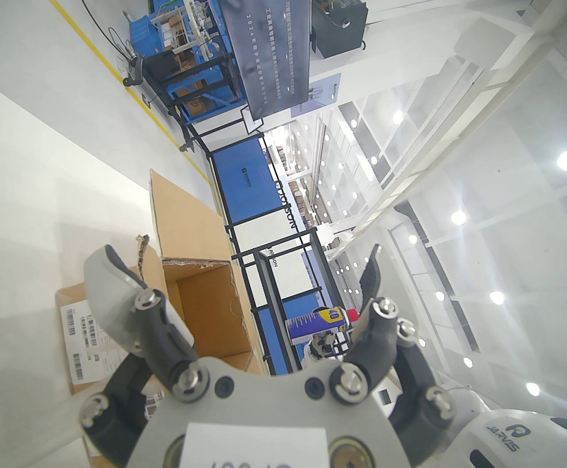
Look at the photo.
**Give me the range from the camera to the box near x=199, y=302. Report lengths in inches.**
It's about 21.5 in away.

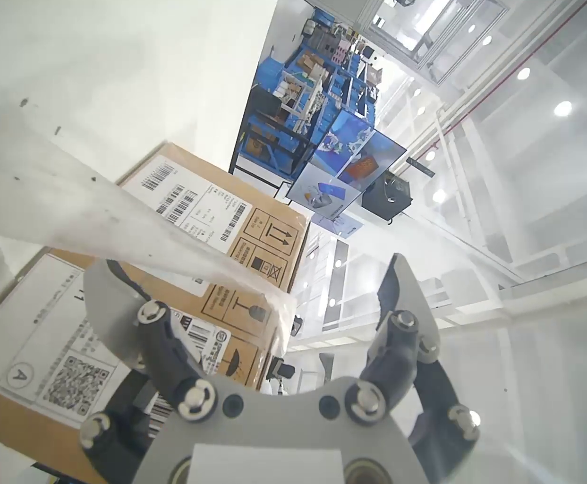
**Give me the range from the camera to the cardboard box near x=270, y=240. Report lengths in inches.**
It's about 7.9 in away.

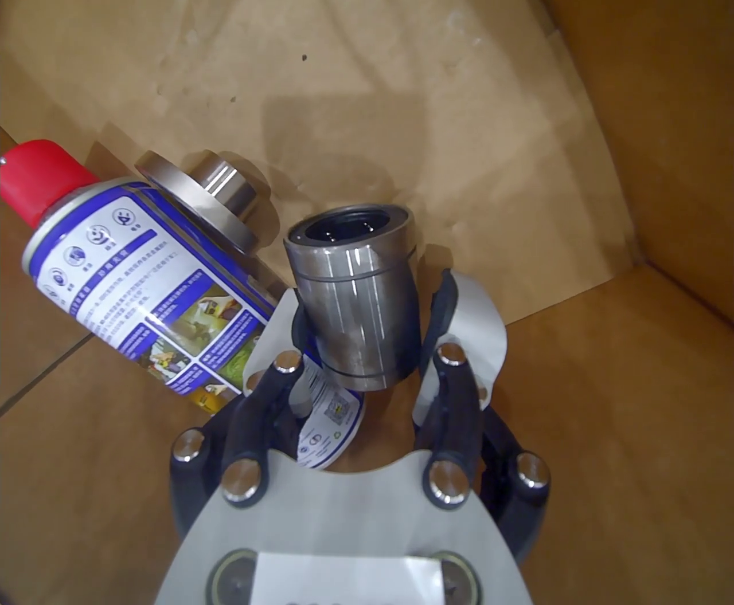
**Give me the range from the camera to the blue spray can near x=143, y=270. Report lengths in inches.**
It's about 3.9 in away.

